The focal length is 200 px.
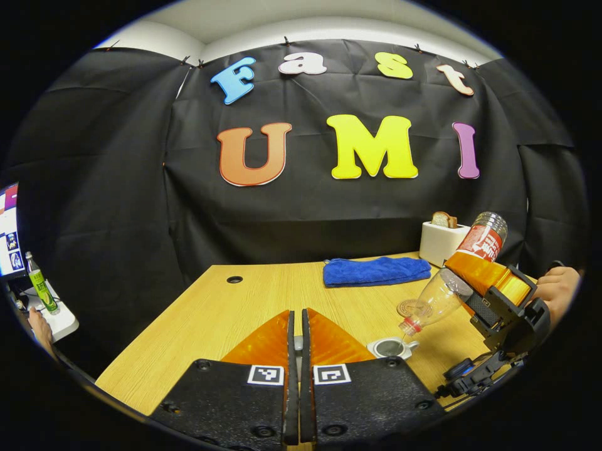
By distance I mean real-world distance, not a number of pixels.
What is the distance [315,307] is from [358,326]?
0.122 m

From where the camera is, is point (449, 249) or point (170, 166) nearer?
point (449, 249)

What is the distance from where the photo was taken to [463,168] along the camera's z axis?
0.599 meters

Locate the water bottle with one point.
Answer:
(451, 282)

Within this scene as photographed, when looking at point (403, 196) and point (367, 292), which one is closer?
point (367, 292)

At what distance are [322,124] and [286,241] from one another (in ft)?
1.717

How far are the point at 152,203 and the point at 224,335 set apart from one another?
633 millimetres

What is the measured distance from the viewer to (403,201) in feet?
2.185

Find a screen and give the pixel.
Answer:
(5, 228)

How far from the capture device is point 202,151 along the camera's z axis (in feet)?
2.304

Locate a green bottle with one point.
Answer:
[41, 285]

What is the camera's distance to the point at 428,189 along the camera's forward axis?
0.648 m

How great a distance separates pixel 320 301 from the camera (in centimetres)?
45.3

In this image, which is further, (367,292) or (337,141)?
(337,141)

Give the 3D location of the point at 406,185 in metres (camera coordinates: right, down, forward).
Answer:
(0.394, -0.172, 0.660)

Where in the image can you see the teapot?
[392, 347]

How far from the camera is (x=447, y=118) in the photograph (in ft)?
1.945

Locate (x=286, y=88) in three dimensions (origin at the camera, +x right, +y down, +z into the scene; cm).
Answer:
(-6.1, -68.3, 67.8)

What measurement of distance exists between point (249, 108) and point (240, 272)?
2.468ft

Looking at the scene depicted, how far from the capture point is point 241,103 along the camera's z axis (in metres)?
0.697

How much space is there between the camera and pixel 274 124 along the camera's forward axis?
699mm

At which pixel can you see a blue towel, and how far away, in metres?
[376, 271], 0.535 metres

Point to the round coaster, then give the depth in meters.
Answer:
(409,305), 0.382 meters
